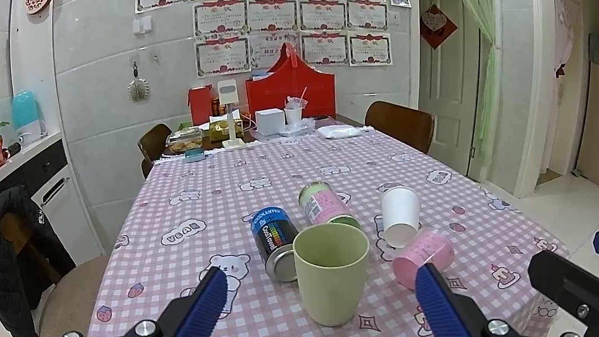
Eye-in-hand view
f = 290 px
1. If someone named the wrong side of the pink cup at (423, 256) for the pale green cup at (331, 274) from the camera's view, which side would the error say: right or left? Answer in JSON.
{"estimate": "right"}
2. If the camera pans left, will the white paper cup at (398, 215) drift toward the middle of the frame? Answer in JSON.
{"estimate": "no"}
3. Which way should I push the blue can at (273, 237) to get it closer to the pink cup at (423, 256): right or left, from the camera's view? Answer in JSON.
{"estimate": "right"}
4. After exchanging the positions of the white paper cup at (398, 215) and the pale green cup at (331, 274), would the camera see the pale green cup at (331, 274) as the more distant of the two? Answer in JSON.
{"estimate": "yes"}
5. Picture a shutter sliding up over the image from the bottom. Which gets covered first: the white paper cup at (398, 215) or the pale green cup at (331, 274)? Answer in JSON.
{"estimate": "the pale green cup"}
